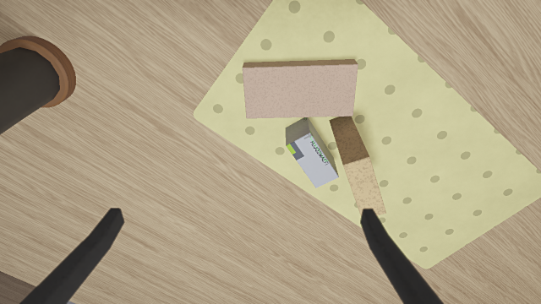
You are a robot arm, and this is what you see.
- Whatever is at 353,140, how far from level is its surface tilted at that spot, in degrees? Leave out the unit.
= 90
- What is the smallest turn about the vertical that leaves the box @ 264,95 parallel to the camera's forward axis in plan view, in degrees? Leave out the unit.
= 86
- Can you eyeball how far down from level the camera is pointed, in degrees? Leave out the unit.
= 59
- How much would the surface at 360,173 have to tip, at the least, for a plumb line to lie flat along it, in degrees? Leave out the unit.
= 90
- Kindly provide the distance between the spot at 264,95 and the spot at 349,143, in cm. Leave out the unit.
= 12.3
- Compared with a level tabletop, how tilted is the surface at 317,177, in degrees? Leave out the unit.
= 0
